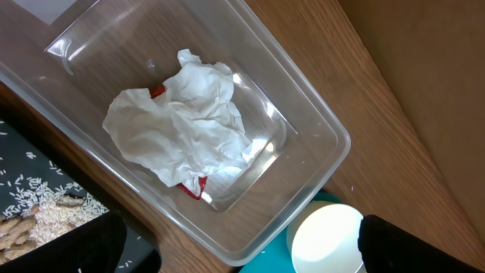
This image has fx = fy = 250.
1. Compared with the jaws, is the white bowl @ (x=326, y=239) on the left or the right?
right
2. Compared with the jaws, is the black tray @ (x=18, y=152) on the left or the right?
left
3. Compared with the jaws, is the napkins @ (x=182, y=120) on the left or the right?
left
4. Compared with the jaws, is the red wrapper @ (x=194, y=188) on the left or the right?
left
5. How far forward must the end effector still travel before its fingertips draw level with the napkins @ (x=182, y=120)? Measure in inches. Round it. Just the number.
7
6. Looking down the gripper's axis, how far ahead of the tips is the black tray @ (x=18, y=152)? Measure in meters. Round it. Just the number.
0.17
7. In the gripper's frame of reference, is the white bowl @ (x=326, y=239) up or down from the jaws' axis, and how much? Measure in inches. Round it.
down 9
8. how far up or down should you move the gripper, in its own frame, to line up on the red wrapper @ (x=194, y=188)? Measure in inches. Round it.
down 4
